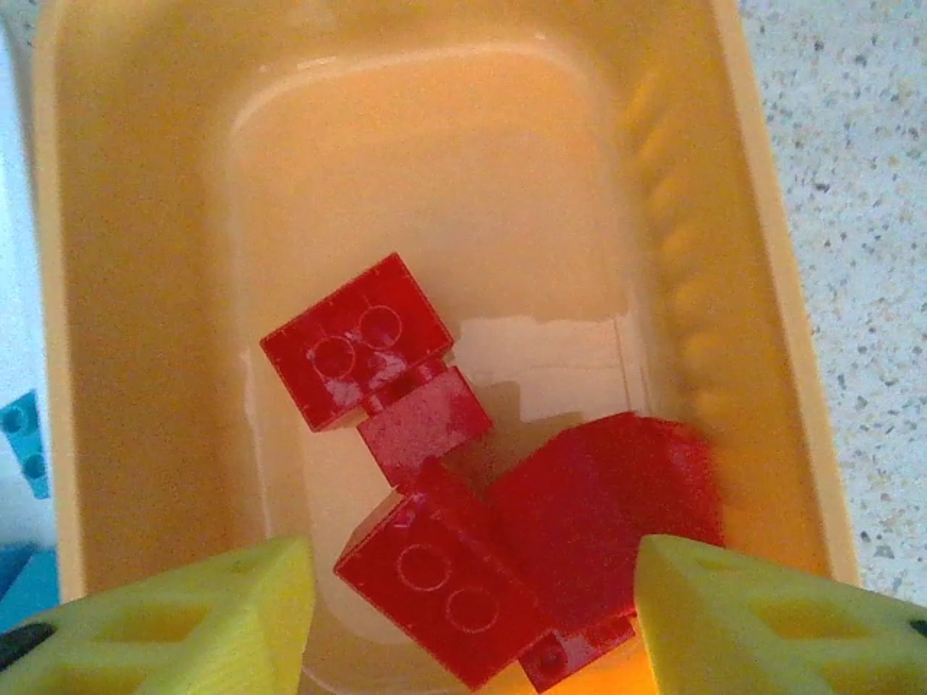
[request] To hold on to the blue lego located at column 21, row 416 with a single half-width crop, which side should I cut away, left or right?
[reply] right
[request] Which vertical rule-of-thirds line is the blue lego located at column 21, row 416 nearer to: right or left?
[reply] left
